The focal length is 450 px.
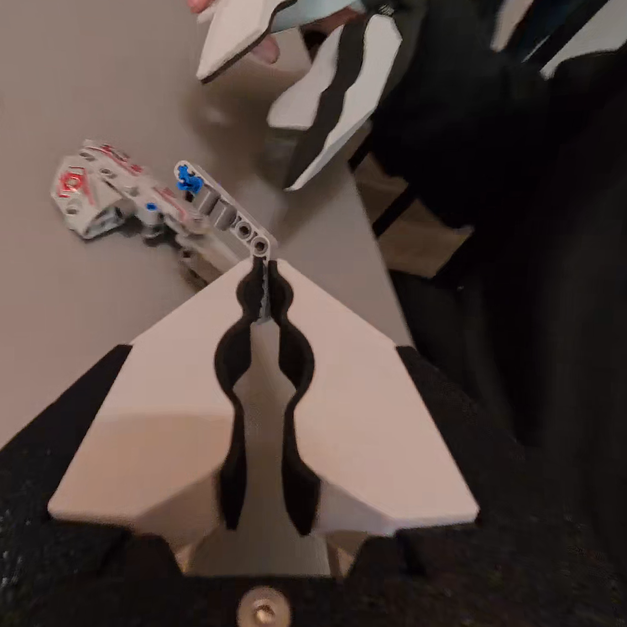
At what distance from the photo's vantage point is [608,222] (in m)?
0.254

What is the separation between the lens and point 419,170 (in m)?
0.379

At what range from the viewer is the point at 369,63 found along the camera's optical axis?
0.695ft

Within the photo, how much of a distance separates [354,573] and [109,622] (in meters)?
0.030

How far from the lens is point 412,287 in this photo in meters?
0.324

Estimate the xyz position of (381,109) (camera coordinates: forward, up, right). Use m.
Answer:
(0.335, 0.151, 0.047)

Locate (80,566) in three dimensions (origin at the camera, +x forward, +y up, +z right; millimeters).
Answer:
(55, -33, -31)

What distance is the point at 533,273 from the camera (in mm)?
272

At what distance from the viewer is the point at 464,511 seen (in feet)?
0.223

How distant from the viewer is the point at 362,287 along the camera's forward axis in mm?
280

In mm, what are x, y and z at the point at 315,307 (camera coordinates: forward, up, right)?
(111, 2, 0)

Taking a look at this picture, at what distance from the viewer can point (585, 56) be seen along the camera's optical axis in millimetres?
363

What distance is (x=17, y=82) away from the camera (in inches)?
8.55
